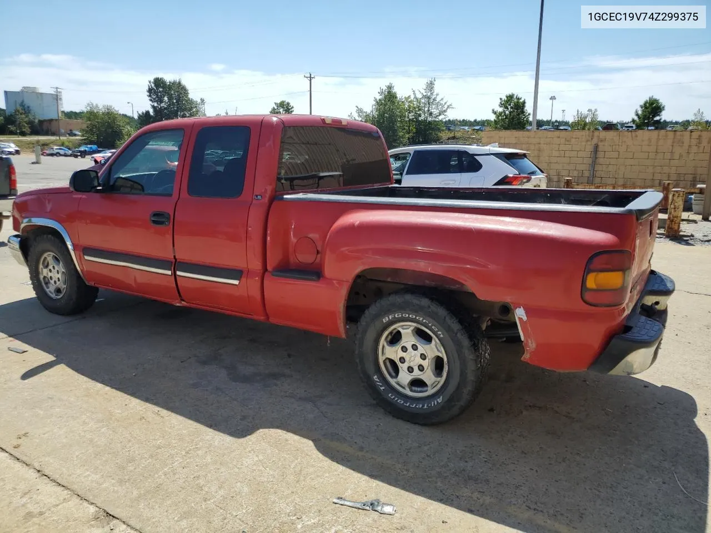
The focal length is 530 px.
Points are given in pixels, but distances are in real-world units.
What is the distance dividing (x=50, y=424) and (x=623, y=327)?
11.4 ft

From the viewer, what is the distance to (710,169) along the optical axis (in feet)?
38.8

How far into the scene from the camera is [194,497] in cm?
269

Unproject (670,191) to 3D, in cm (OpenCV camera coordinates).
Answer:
(629, -150, 1069)

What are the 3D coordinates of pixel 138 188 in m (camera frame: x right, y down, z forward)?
(-1.88, -0.67, 4.61)

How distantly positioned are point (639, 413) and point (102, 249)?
4.47 meters

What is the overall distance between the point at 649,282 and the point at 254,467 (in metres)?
2.81

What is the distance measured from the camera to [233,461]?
9.79 feet

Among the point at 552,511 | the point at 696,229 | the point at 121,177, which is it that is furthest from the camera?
the point at 696,229

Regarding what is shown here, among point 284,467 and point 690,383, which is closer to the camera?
point 284,467

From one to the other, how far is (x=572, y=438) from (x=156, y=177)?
3.71 meters

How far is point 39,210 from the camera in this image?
17.0 feet

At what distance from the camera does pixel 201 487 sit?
9.06 ft

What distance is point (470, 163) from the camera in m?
9.45

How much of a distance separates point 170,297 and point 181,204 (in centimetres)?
82

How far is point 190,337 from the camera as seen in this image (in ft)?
16.1

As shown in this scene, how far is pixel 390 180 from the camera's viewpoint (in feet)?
17.2

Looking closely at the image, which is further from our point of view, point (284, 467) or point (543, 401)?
point (543, 401)

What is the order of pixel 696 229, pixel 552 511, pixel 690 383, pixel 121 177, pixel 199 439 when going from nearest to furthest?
pixel 552 511 → pixel 199 439 → pixel 690 383 → pixel 121 177 → pixel 696 229

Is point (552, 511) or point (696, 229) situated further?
point (696, 229)

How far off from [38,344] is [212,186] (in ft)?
7.18

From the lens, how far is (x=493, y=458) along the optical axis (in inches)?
119

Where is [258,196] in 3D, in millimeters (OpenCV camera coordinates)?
(-690, -496, 3805)
